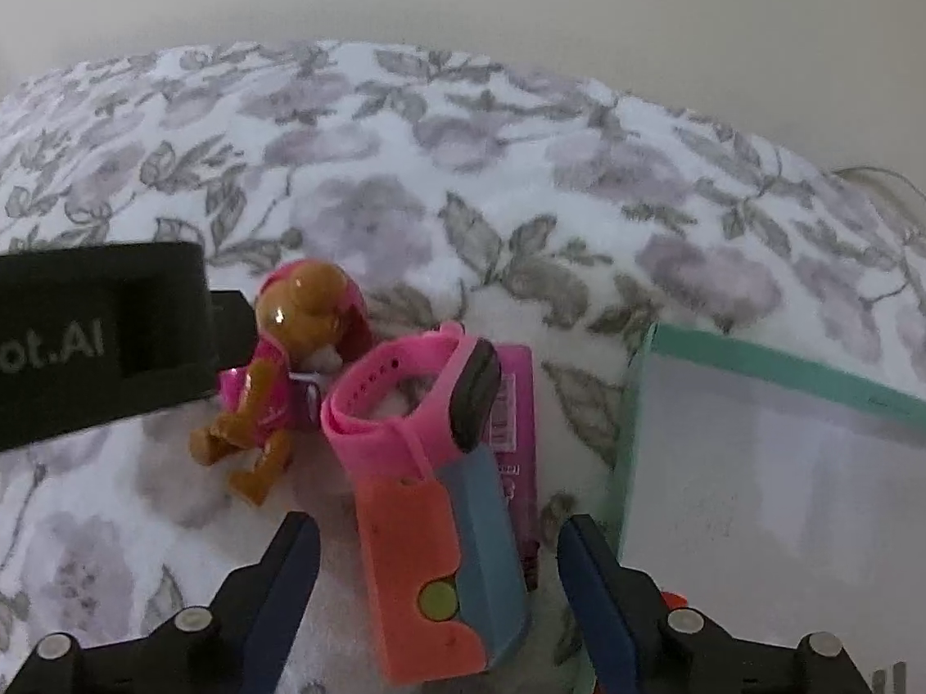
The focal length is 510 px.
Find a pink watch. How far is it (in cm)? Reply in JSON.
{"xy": [404, 446], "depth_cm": 11.7}
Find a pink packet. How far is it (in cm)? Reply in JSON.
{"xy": [508, 431], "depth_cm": 15.2}
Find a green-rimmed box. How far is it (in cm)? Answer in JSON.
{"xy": [795, 493], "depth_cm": 14.3}
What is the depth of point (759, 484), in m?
0.146
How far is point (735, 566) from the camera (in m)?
0.134
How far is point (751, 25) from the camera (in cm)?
21.4
